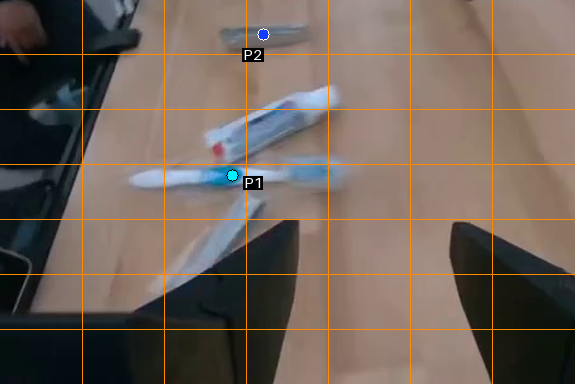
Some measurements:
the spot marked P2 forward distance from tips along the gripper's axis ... 27 centimeters
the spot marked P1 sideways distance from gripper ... left by 9 centimeters
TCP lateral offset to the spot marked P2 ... left by 8 centimeters
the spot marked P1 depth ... 26 centimeters
